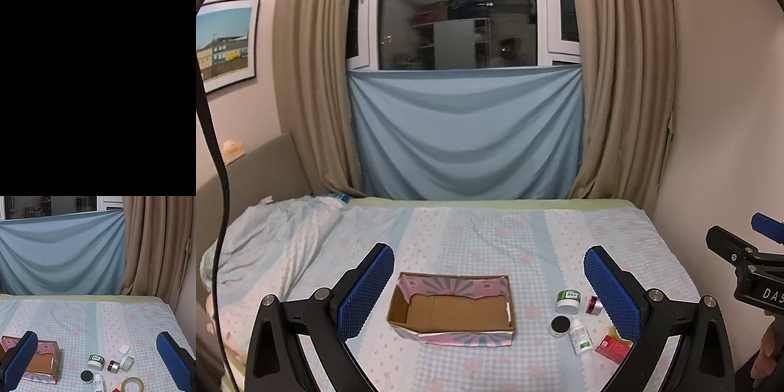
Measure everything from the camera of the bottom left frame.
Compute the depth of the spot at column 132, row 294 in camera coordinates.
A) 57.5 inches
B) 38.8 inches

B

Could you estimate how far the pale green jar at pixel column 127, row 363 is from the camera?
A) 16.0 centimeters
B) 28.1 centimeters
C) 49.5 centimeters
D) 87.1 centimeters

C

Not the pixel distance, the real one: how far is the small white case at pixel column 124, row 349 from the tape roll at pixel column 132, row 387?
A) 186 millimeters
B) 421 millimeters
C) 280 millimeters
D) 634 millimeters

A

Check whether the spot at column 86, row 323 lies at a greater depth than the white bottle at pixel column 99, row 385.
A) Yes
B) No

A

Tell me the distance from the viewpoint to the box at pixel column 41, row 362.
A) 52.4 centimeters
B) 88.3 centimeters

A

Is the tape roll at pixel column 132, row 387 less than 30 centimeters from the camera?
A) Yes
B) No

B

